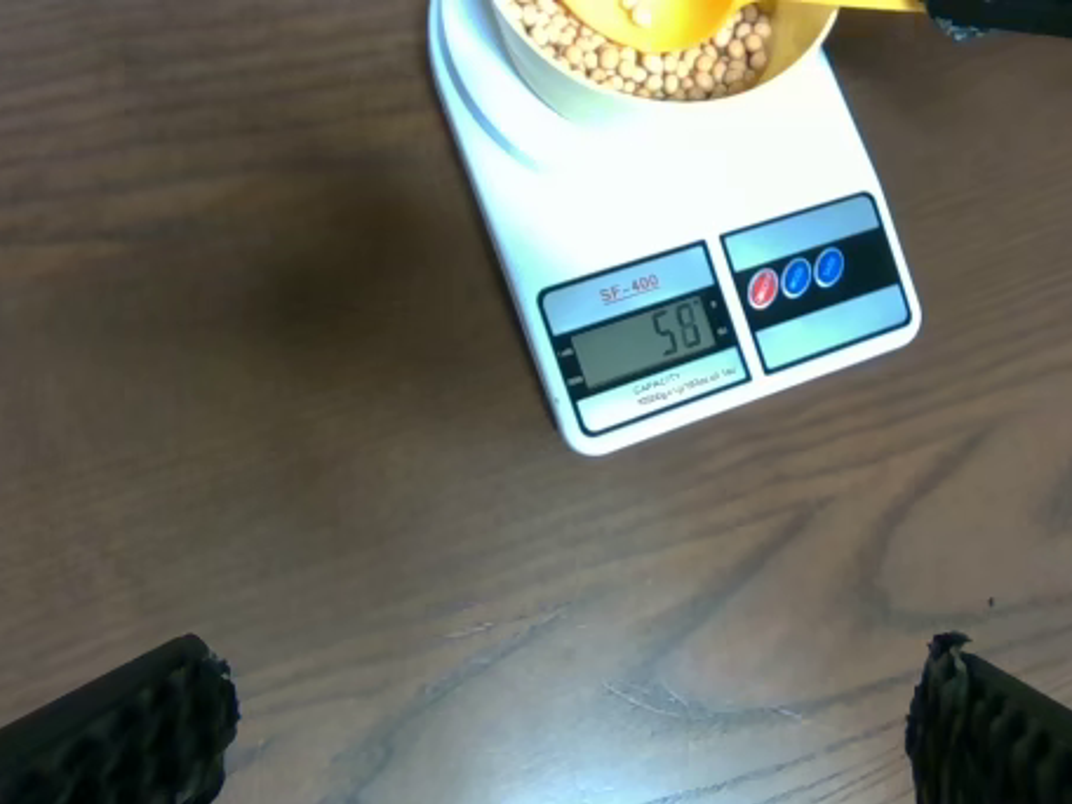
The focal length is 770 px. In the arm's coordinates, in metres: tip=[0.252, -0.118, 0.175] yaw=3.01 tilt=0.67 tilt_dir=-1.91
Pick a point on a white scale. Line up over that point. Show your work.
White scale: pixel (682, 330)
Going straight down, the gripper lands at: (496, 617)
Gap right in the picture ~ 0.064 m
Gap up in the picture ~ 0.104 m
Picture right, in the arm's axes = (cos(yaw), sin(yaw)) = (cos(3.01), sin(3.01)) = (-0.991, 0.131)
Picture up, in the arm's axes = (-sin(yaw), cos(yaw)) = (-0.131, -0.991)
Move = gap right * picture right + gap up * picture up = 0.064 * (-0.991, 0.131) + 0.104 * (-0.131, -0.991) = (-0.077, -0.095) m
New position = tip + move = (0.252, -0.118) + (-0.077, -0.095) = (0.175, -0.213) m
Distance to move = sqrt((-0.077)**2 + (-0.095)**2) = 0.122 m
Lined up before the move (within 0.02 m)? 0.122 >= 0.02, so no
